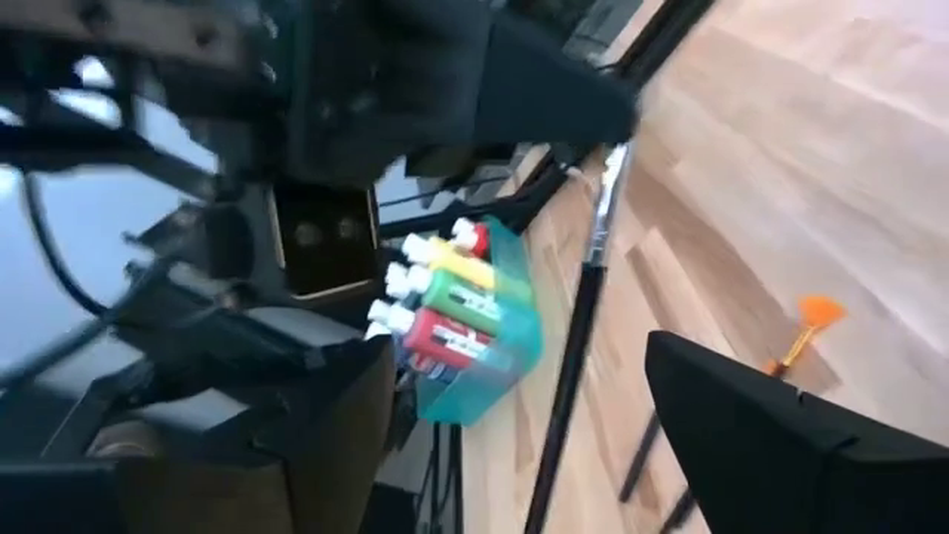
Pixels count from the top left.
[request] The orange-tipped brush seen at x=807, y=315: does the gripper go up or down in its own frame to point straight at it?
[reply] To aim directly at the orange-tipped brush seen at x=807, y=315, the end effector must shift, in its own frame, down.
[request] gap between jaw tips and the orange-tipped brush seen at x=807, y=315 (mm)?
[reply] From the end effector fingertips to the orange-tipped brush seen at x=807, y=315 it is 281 millimeters.
